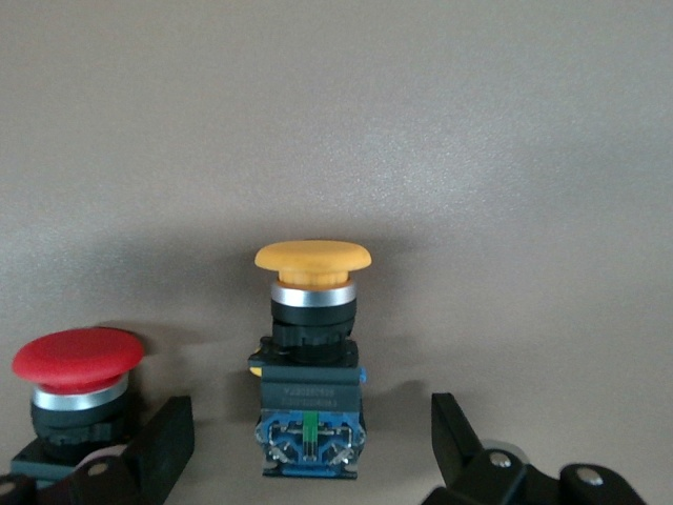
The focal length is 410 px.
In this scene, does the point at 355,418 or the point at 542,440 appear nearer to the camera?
the point at 355,418

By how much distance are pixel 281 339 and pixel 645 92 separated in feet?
0.530

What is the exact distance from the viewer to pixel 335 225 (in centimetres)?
15.7

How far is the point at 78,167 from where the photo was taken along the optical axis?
0.154 meters

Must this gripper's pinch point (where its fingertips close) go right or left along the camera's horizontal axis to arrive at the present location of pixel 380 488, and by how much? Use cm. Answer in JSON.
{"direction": "right", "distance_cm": 2.8}

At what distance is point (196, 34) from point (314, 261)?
9.7 centimetres

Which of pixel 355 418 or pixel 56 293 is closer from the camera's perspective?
pixel 355 418

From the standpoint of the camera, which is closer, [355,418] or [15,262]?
[355,418]

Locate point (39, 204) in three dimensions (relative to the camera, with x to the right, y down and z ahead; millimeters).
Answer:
(-116, -19, 156)

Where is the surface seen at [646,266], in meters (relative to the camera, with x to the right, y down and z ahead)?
(0.120, 0.005, 0.157)

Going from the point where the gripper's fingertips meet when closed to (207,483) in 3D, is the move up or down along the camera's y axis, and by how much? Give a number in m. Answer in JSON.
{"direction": "down", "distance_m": 0.035}

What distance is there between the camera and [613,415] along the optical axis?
0.533 ft

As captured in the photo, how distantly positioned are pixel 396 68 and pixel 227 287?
105 mm

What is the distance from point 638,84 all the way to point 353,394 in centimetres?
15.4

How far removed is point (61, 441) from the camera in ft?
0.451

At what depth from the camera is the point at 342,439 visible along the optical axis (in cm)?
13.7

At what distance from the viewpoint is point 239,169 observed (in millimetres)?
154

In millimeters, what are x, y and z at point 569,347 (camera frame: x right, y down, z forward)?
(91, 37, 160)

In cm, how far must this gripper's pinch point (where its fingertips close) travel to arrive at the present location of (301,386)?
3.3

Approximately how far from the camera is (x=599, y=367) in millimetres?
161

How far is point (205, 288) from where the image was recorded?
15.9cm

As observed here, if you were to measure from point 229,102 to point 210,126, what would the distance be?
0.45 inches

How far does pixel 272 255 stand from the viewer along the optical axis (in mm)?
137

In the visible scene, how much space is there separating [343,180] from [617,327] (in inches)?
4.83

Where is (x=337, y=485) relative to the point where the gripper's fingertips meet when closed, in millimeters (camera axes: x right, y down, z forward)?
(10, 35, 2)
